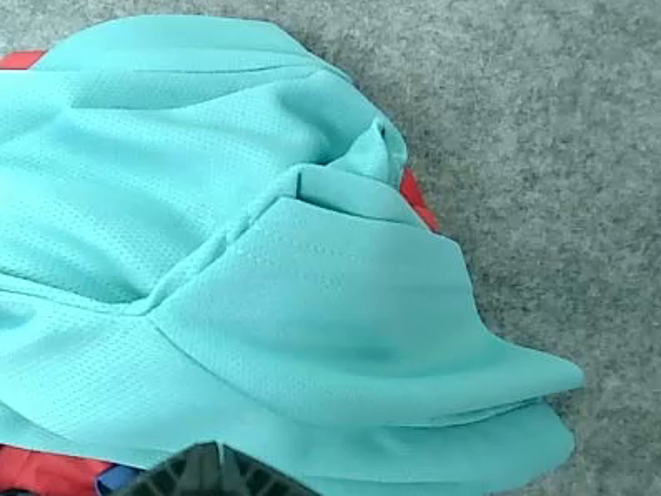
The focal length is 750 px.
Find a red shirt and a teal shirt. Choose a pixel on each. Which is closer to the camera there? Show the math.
Red shirt: pixel (2, 466), depth ≈ 24.4 cm
Teal shirt: pixel (152, 270), depth ≈ 17.8 cm
Comparison: 17.8 < 24.4
Answer: teal shirt
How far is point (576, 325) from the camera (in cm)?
26.6
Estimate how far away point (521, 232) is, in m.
0.268
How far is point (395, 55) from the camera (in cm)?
27.2
